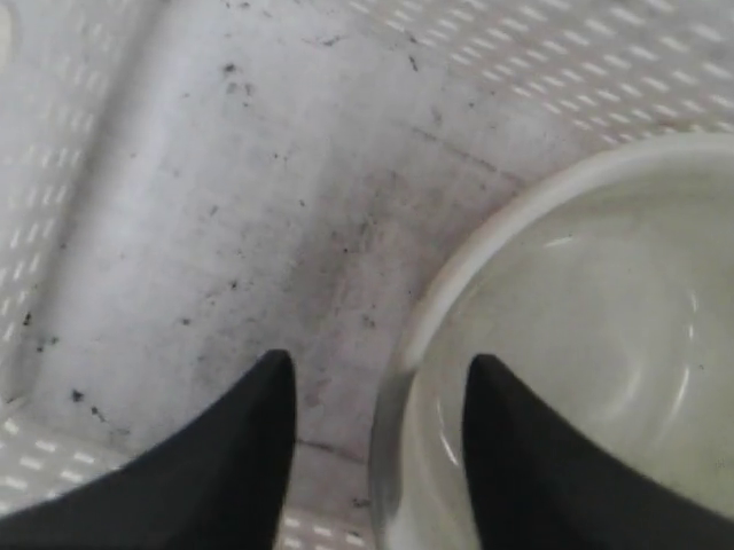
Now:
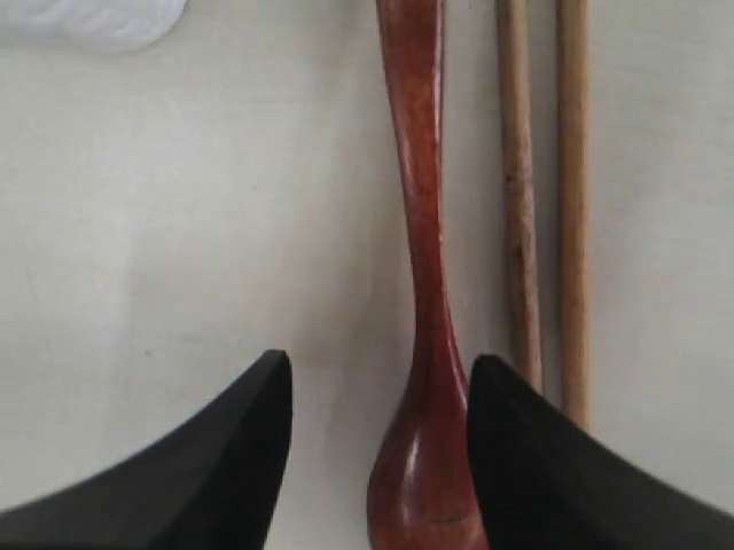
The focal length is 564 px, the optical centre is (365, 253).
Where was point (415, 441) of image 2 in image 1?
out of view
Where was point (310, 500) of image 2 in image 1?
out of view
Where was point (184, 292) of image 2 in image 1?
out of view
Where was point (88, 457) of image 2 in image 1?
out of view
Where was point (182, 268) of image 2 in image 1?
out of view
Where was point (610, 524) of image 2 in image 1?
on the gripper
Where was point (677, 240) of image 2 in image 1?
out of view
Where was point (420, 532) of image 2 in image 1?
out of view
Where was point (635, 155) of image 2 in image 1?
out of view
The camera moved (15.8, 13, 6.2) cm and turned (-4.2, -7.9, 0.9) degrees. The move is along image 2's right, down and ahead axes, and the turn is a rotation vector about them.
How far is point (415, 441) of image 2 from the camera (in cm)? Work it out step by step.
Match in image 1: out of view, so can't triangulate
Depth ~ 13.1 cm
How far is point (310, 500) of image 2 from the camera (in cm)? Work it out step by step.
Match in image 1: out of view, so can't triangulate
Depth ~ 14.8 cm
